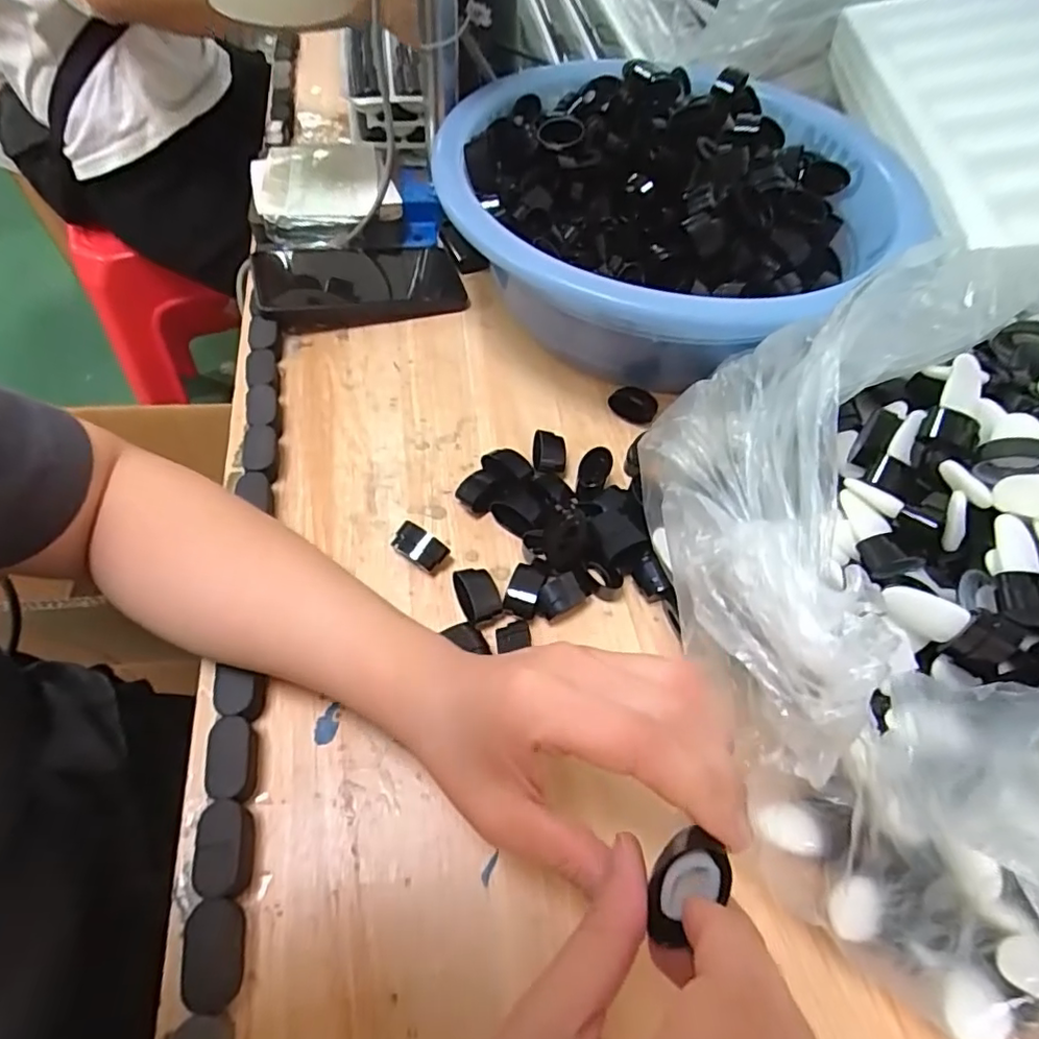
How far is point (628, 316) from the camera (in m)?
0.42
